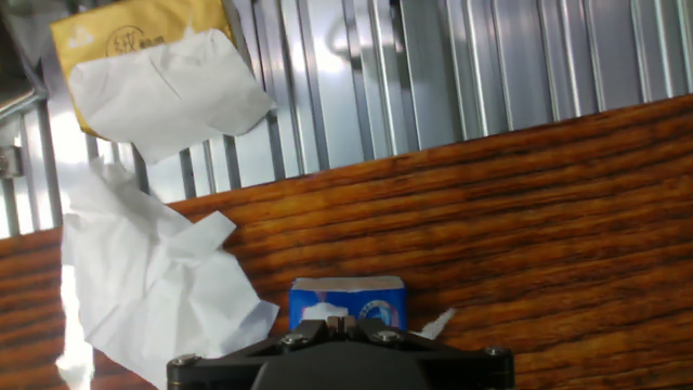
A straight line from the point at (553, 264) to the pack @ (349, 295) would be 0.18 m long.
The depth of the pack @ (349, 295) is 0.38 m.
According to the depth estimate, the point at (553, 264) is 0.42 m from the camera.
